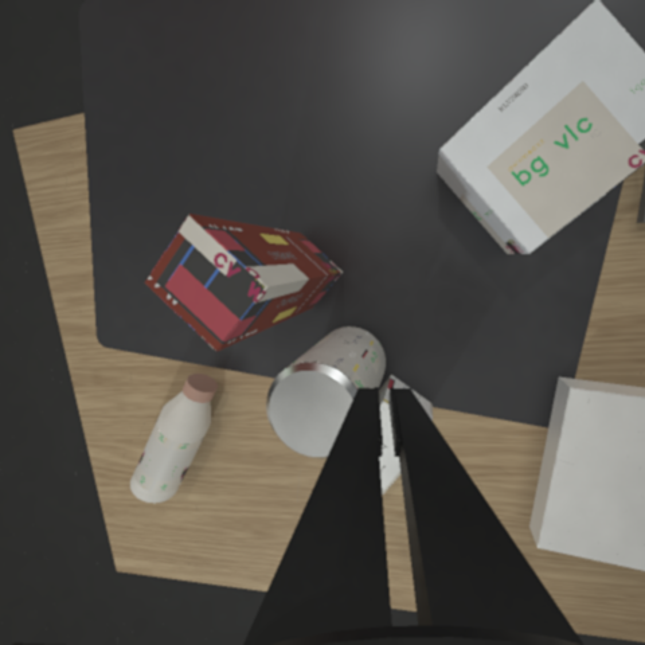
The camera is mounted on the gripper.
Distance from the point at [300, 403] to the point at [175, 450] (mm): 204
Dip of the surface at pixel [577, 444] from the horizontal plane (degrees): 0
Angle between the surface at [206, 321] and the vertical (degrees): 90
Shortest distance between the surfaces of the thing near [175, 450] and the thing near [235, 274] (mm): 125
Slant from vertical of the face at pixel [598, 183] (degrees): 90
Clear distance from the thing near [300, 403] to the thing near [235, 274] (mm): 29
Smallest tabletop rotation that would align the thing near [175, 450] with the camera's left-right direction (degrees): 61
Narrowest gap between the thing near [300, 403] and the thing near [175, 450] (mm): 105
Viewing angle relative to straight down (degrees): 20
